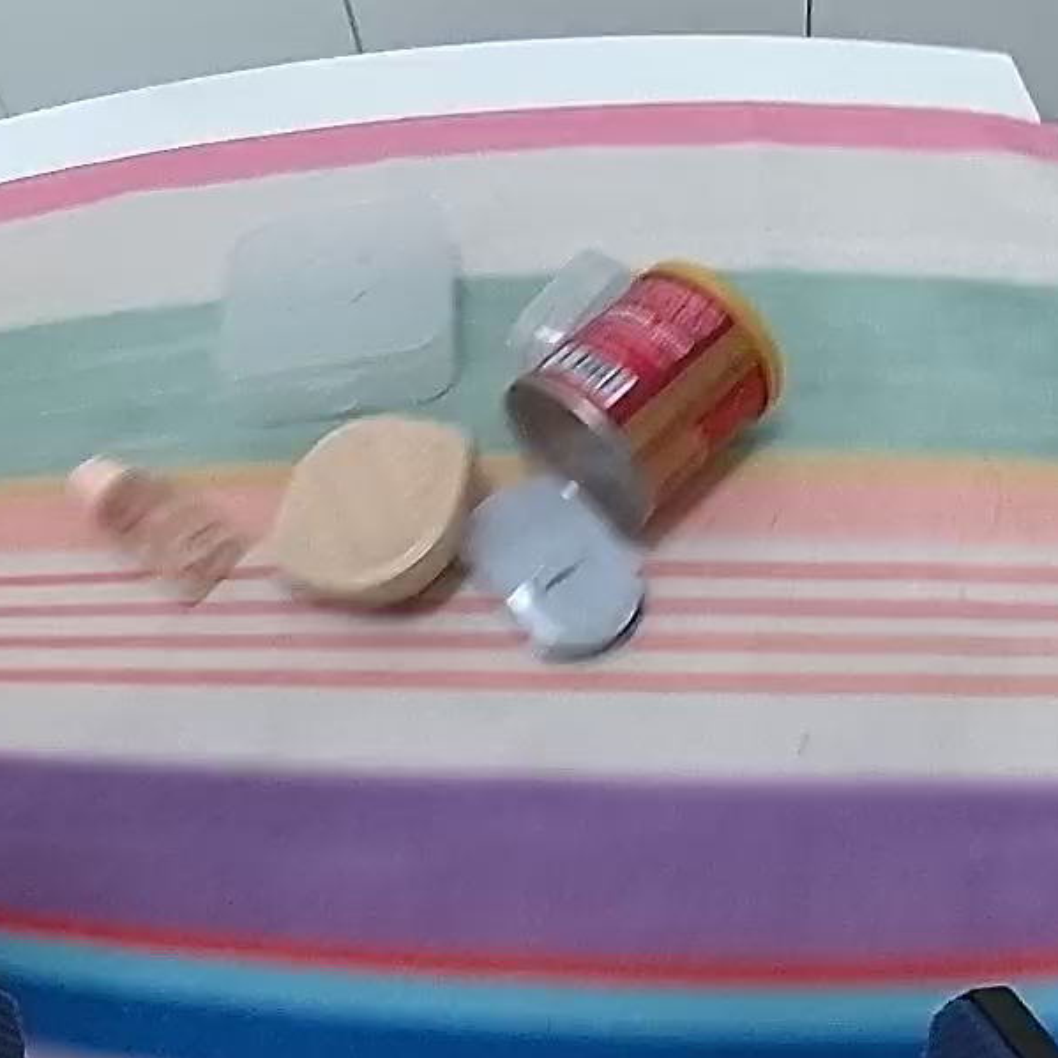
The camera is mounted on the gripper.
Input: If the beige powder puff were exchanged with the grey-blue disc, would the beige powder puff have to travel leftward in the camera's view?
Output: No
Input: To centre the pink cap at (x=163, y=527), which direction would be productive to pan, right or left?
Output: Left
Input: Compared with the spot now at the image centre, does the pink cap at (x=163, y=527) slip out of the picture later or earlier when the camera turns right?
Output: Earlier
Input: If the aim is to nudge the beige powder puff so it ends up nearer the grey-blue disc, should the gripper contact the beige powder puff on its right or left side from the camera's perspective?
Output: Left
